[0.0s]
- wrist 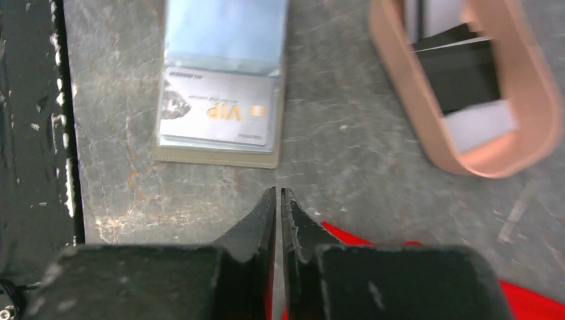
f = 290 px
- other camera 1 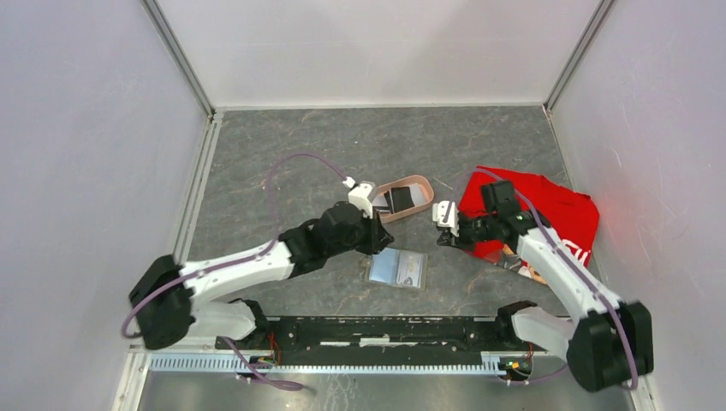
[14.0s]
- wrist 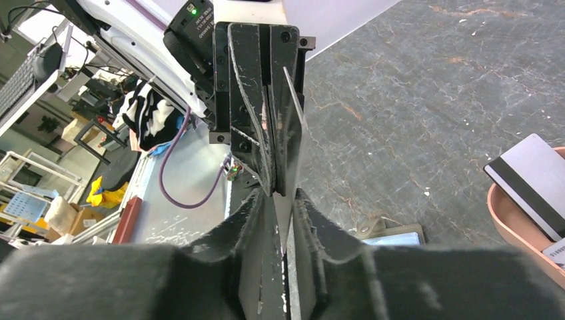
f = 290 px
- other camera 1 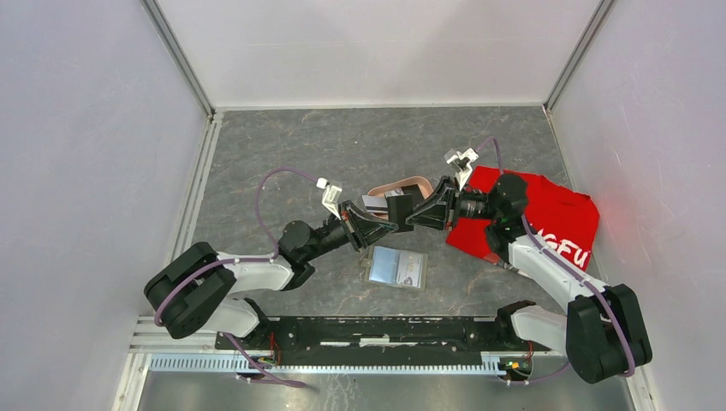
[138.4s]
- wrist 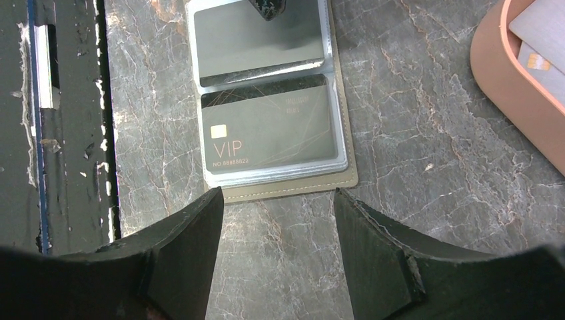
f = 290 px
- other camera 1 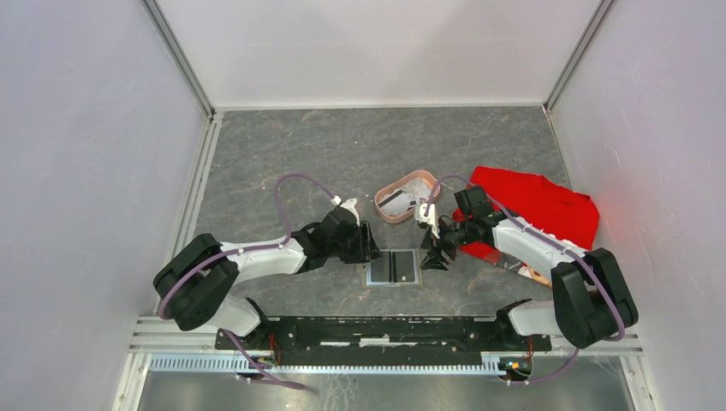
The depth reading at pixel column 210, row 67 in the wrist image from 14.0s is 29.1cm.
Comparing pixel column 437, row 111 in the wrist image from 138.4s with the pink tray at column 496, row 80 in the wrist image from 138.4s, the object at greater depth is pixel column 437, row 111 in the wrist image from 138.4s.
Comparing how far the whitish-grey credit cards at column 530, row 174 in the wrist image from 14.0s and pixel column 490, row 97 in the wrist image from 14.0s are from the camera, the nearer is the whitish-grey credit cards at column 530, row 174 in the wrist image from 14.0s.
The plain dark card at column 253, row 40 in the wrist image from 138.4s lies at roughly 19.3cm from the camera.
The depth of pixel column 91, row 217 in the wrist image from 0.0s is 23.3cm.
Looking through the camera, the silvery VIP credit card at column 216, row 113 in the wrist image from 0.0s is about 23.3cm away.
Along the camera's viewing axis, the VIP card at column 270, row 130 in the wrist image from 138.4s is 18.7cm out.
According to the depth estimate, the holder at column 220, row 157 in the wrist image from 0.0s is 24.4cm from the camera.
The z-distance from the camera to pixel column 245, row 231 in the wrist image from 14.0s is 8.7cm.
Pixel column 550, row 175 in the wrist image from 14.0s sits 25.9cm from the camera.
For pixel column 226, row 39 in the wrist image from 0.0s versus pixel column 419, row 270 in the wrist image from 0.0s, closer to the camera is pixel column 419, row 270 in the wrist image from 0.0s.
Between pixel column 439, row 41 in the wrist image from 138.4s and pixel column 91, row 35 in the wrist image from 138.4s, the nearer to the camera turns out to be pixel column 439, row 41 in the wrist image from 138.4s.
